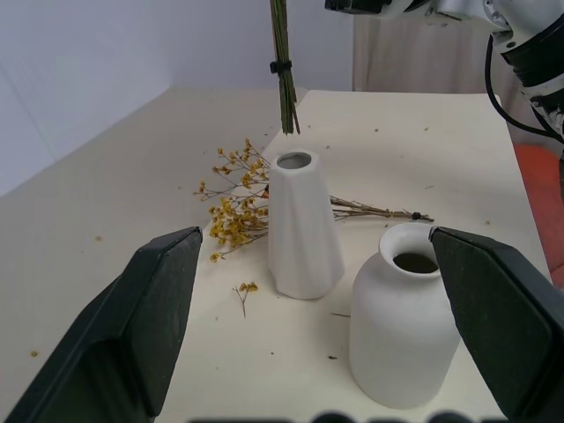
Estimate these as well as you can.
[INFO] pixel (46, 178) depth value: 60.4 centimeters
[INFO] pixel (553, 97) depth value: 30.6 centimeters
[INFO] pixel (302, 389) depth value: 27.3 centimeters
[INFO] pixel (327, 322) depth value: 31.7 centimeters
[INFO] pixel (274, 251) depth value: 31.8 centimeters
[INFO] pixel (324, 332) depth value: 30.8 centimeters
